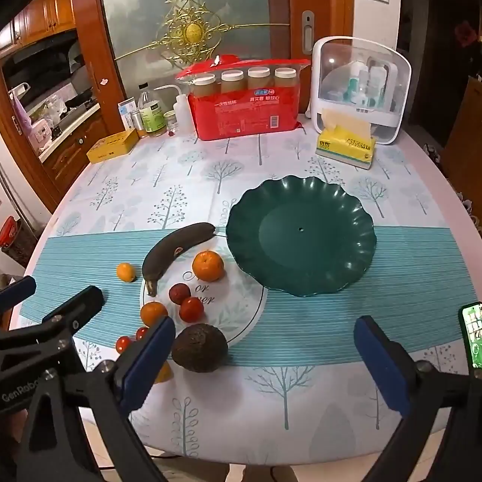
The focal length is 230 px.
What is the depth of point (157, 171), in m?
0.51
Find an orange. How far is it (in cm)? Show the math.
Location: (208, 264)
Endpoints: (207, 250), (207, 281)
Size in pixels = 281 - 250 = 31 px
Physical size: about 4.5 cm
Depth = focal length * physical size / size in pixels = 230 * 4.5 / 31 = 33.4 cm
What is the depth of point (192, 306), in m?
0.29
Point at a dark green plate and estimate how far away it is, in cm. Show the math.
Location: (302, 237)
Endpoints: (229, 215), (373, 255)
Size in pixels = sqrt((373 - 229)^2 + (255 - 215)^2) = 149 px
Physical size: about 24.0 cm
Depth = focal length * physical size / size in pixels = 230 * 24.0 / 149 = 37.0 cm
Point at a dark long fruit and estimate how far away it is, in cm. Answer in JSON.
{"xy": [191, 235], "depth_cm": 35.9}
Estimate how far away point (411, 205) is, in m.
0.41
